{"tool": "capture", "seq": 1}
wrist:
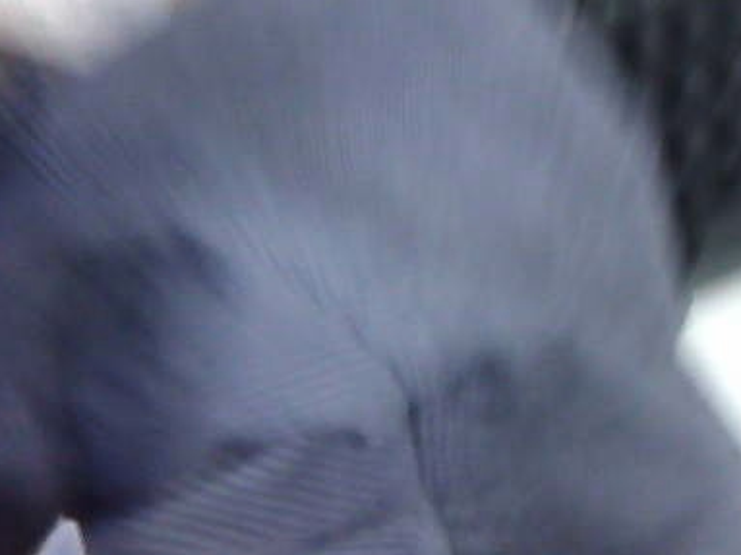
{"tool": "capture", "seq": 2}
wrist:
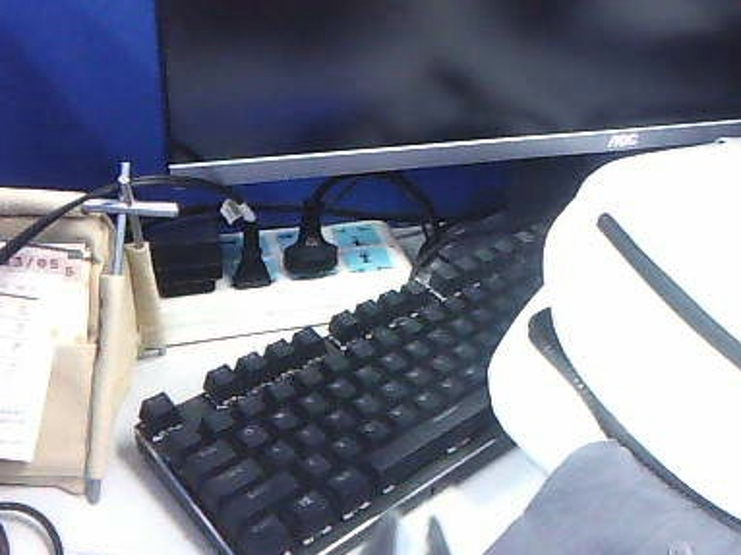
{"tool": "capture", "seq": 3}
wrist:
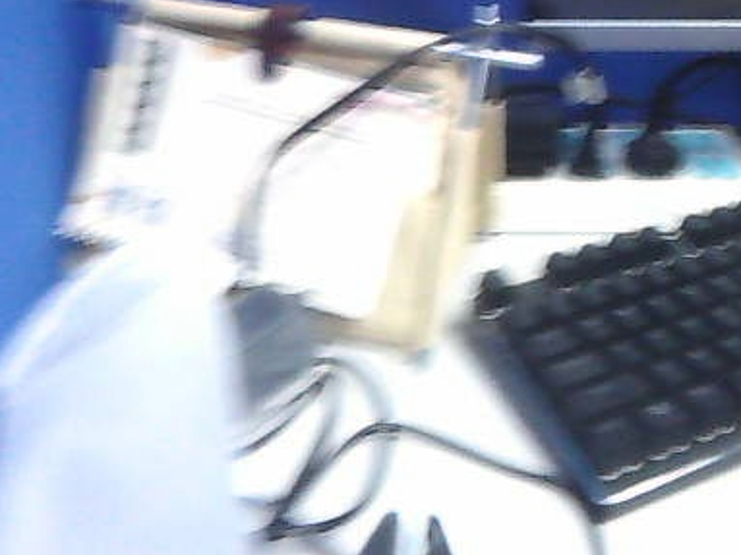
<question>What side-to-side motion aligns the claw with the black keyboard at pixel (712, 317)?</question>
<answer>I need to move sideways to line up with the black keyboard at pixel (712, 317), and the move is 0.111 m to the right.</answer>
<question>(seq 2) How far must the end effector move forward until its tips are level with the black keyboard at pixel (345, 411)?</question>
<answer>Counting only the direction the gripper points, the black keyboard at pixel (345, 411) is ahead of the jaw tips by 0.312 m.</answer>
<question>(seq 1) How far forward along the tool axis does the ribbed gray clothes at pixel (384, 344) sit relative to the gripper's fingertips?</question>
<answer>Projected onto the approach axis, the distance from the fingertips to the ribbed gray clothes at pixel (384, 344) comes to 0.042 m.</answer>
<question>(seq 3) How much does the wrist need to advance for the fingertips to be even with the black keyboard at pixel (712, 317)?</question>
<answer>The axial distance from the jaws to the black keyboard at pixel (712, 317) is 0.273 m.</answer>
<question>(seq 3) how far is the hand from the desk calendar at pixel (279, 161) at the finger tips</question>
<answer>The distance separating the desk calendar at pixel (279, 161) from the fingertips is 0.362 m.</answer>
